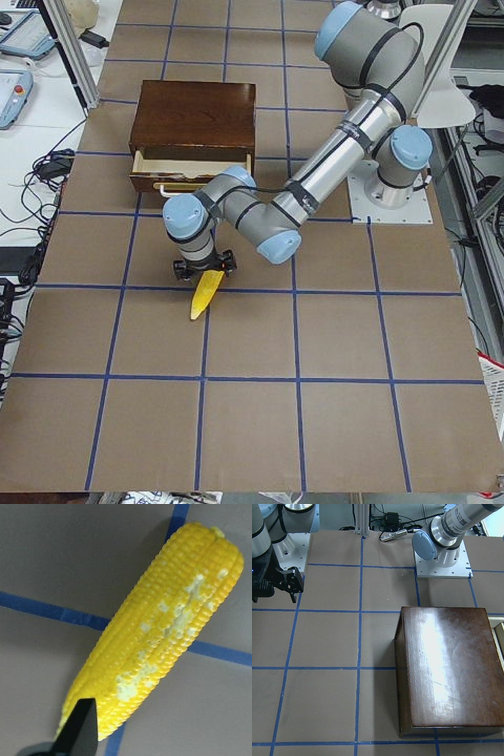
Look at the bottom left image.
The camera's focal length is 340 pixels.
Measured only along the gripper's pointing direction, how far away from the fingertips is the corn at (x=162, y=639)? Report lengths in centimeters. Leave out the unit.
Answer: 4.6
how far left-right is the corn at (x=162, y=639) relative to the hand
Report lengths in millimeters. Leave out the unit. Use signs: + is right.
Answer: -18
